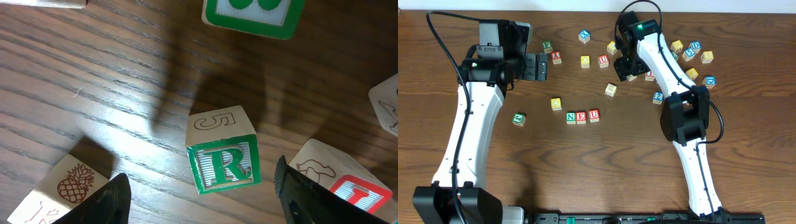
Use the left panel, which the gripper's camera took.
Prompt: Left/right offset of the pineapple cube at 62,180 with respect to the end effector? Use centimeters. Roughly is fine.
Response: Left by 7 cm.

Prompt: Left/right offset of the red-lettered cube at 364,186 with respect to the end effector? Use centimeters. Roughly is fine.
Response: Right by 8 cm.

